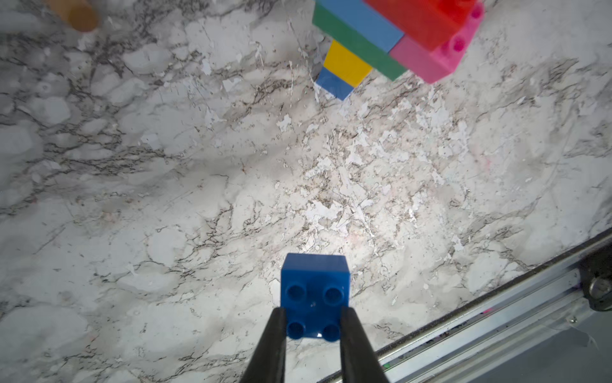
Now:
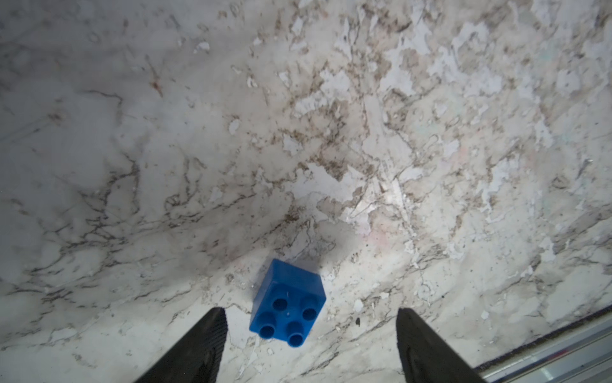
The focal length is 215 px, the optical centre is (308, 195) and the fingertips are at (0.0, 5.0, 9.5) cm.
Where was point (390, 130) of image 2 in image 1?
[353, 181]
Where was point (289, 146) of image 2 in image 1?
[303, 193]
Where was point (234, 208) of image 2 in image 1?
[276, 225]
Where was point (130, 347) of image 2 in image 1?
[219, 305]
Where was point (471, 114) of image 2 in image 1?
[395, 171]
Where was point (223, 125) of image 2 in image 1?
[272, 185]
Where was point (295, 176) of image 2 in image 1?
[306, 207]
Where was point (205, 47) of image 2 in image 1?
[265, 152]
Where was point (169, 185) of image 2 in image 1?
[246, 214]
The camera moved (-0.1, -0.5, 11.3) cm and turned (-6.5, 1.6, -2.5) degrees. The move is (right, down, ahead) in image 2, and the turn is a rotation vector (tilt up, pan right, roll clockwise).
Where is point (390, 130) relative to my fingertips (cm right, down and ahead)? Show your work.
Match in image 1: (353, 181)
Lens distortion: small
Without the rotation = (353, 181) rotated by (6.5, -1.6, 2.5) degrees = (348, 158)
Disparity in x = 348 - 390 = -42 px
Pixels from centre = 348 - 308 = 40 px
Depth = (focal length × move right - pixels from centre × move ahead) / disparity = (215 × (-0.1) - 40 × 11.3) / (-42) = (-21.5 - 452) / (-42) = -473.5 / (-42) = 11.3 cm
Right of the camera ≈ 4.3 cm
Down from the camera ≈ -3.2 cm
Offset = (right, down, depth) - fingertips = (4.3, -3.2, 11.3) - (0.0, 5.0, 9.5) = (4.3, -8.2, 1.8) cm
Would the fingertips close on that exact spot? no
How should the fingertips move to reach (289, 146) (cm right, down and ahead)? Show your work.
Match in image 1: (303, 193)
Lens distortion: small, but non-square pixels can throw off triangulation
Estimated depth ≈ 11.0 cm
Right of the camera ≈ -1.0 cm
Down from the camera ≈ -2.3 cm
Offset = (right, down, depth) - fingertips = (-1.0, -2.3, 11.0) - (0.0, 5.0, 9.5) = (-1.0, -7.3, 1.5) cm
Would the fingertips close on that exact spot? no
